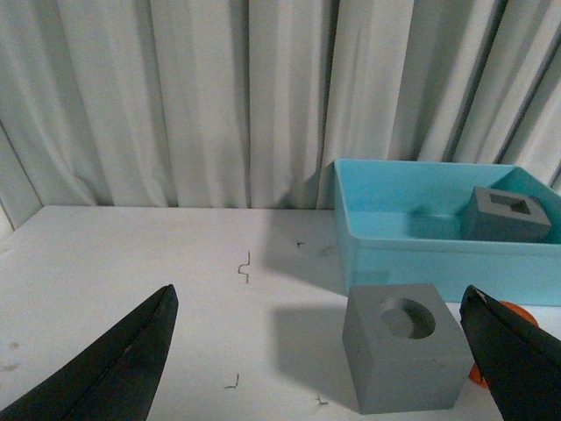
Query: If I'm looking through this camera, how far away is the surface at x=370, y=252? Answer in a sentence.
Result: In camera coordinates, the surface at x=370, y=252 has a depth of 40.9 centimetres.
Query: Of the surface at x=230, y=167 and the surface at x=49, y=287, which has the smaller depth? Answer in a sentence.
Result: The nearer to the camera, of the surface at x=230, y=167 and the surface at x=49, y=287, is the surface at x=49, y=287.
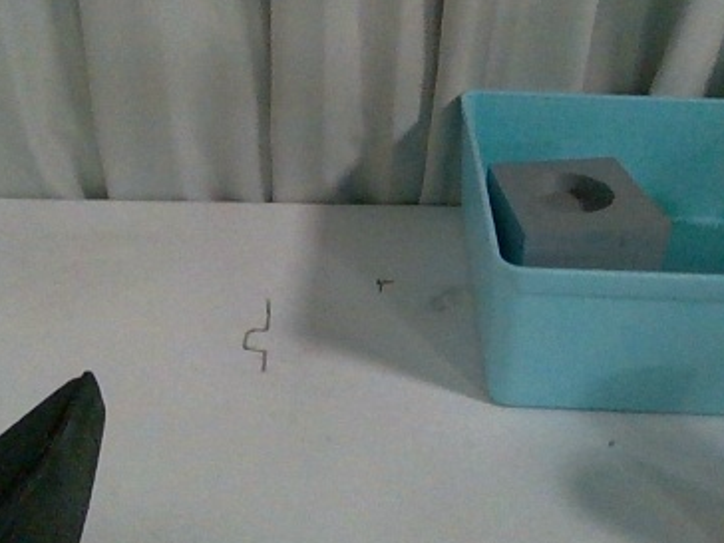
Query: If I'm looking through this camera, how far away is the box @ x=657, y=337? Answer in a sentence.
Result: In camera coordinates, the box @ x=657, y=337 has a depth of 43.0 centimetres.
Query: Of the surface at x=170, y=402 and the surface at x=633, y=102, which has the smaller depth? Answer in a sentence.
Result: The nearer to the camera, of the surface at x=170, y=402 and the surface at x=633, y=102, is the surface at x=170, y=402.
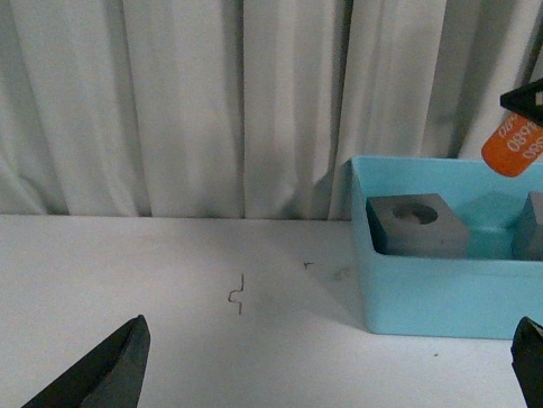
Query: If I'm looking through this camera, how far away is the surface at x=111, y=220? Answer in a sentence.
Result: In camera coordinates, the surface at x=111, y=220 has a depth of 65.1 centimetres.
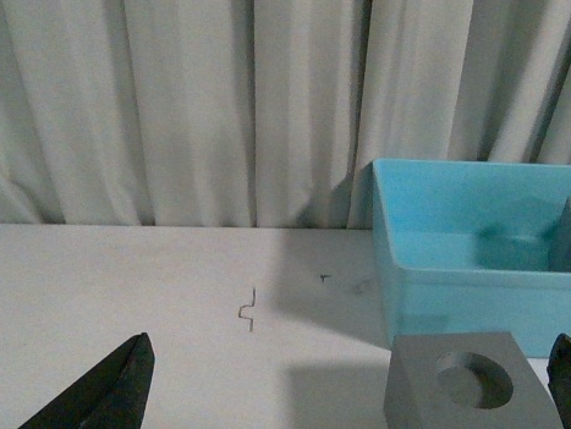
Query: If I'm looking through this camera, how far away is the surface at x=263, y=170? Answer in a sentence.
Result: In camera coordinates, the surface at x=263, y=170 has a depth of 60.4 centimetres.
